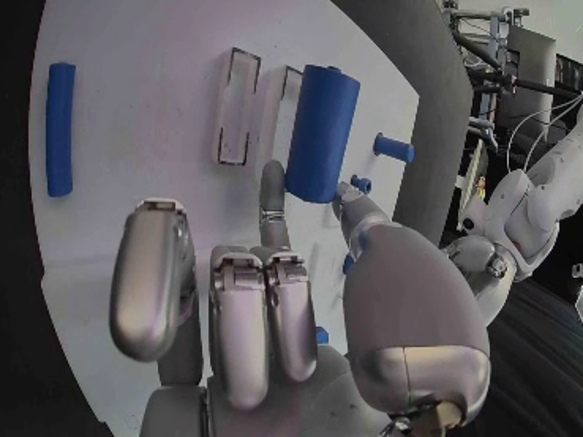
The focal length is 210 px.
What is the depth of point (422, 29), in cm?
24.2
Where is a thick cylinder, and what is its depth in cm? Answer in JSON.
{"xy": [327, 103], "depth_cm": 10.3}
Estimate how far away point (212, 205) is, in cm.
13.3
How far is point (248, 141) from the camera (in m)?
0.124
